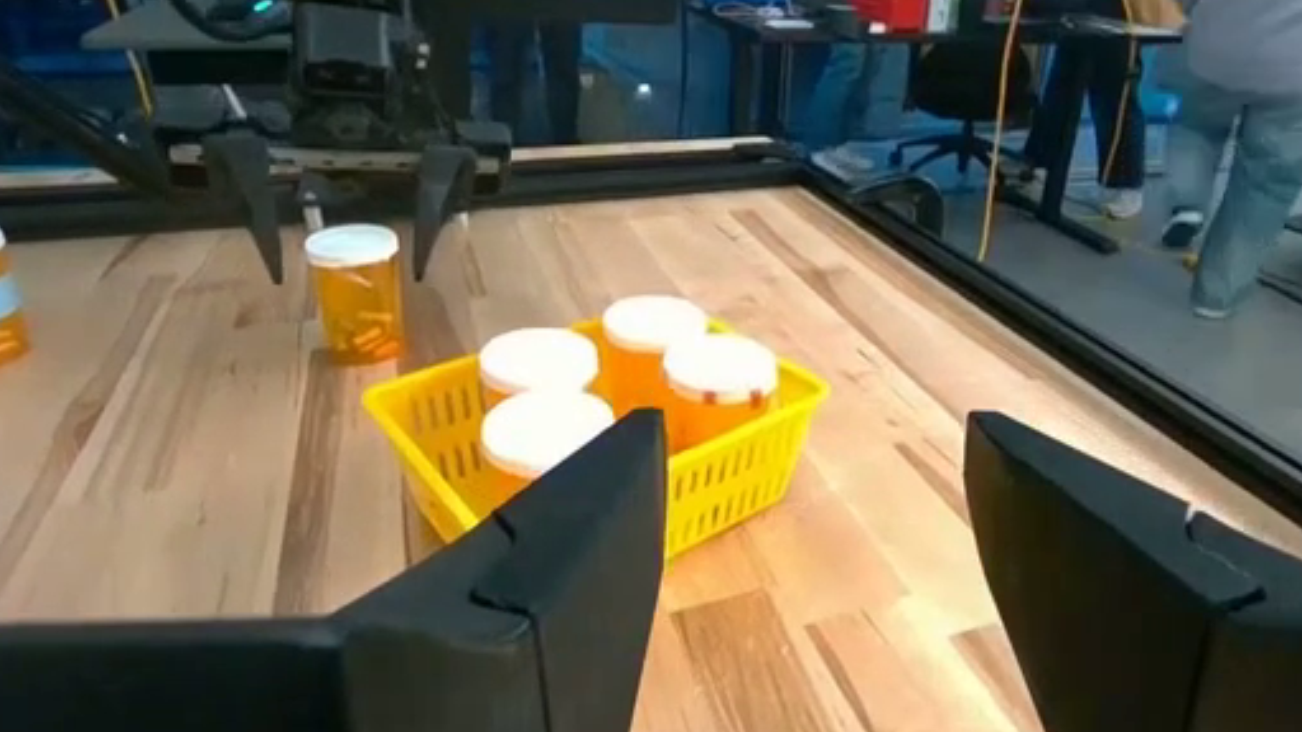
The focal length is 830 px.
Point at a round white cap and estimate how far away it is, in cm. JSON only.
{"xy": [652, 321], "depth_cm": 35.5}
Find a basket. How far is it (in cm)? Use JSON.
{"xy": [726, 474], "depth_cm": 31.3}
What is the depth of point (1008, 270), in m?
2.890
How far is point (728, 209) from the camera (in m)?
0.710
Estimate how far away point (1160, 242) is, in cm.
322.3
